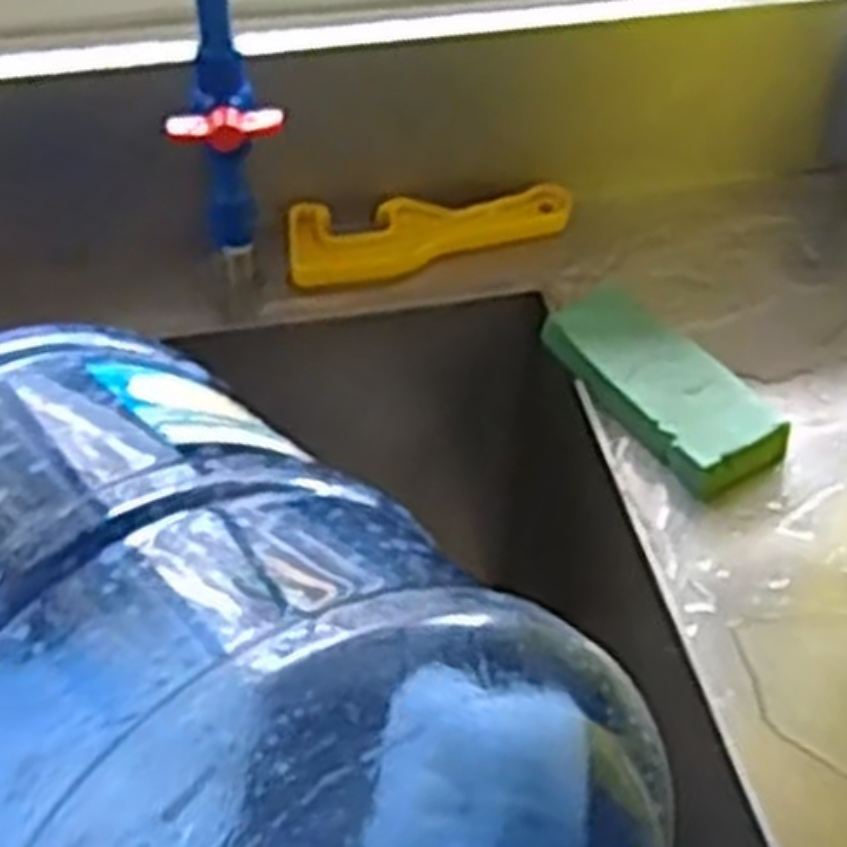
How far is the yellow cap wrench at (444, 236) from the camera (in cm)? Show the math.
Edges: (286, 243), (569, 221)
True size across the view ~ 19.8 cm
Apparent size = sqrt((569 - 286)**2 + (243 - 221)**2) = 284 px
Focal length ~ 1370 px
Distance = focal length * true size / apparent size = 1370 * 19.8 / 284 = 95.5 cm
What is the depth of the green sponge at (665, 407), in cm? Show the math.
Edges: (571, 301), (761, 473)
True size across the view ~ 15.8 cm
Apparent size = sqrt((761 - 571)**2 + (473 - 301)**2) = 256 px
Distance = focal length * true size / apparent size = 1370 * 15.8 / 256 = 84.6 cm
